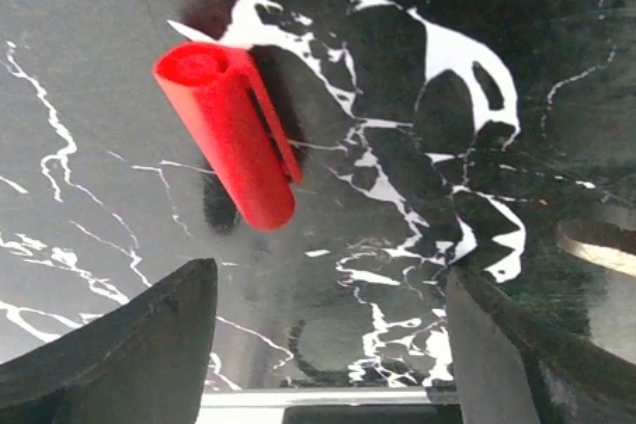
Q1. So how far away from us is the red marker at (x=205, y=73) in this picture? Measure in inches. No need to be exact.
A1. 4

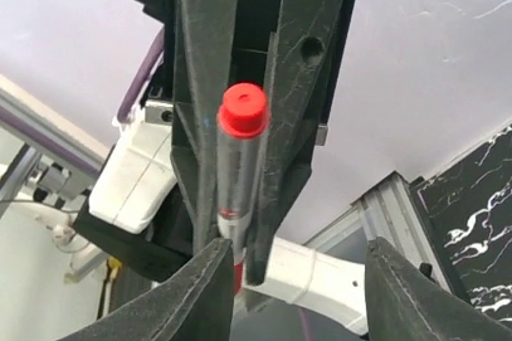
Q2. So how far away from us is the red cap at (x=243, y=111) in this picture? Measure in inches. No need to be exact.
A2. 4

